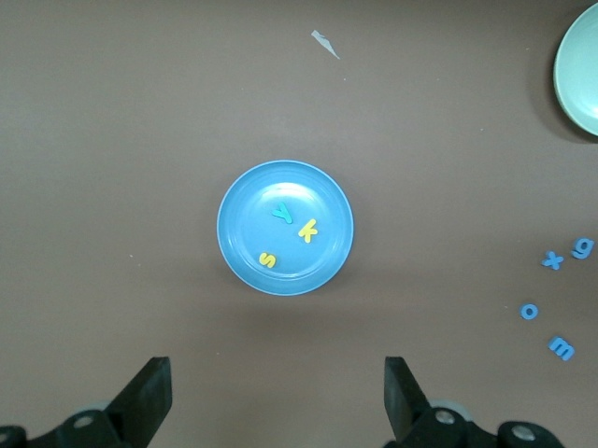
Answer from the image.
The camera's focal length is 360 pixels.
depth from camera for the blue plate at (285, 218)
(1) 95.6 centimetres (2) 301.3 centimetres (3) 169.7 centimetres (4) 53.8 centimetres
4
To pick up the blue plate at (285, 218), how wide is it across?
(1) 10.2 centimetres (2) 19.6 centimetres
2
